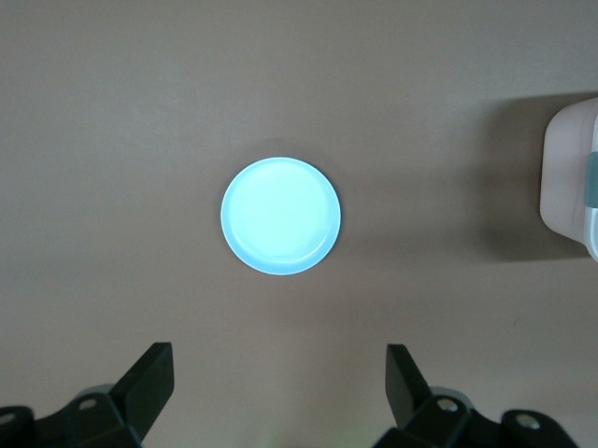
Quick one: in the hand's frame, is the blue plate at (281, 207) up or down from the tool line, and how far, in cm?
5.8cm up
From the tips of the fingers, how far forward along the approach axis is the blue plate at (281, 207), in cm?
41.7cm
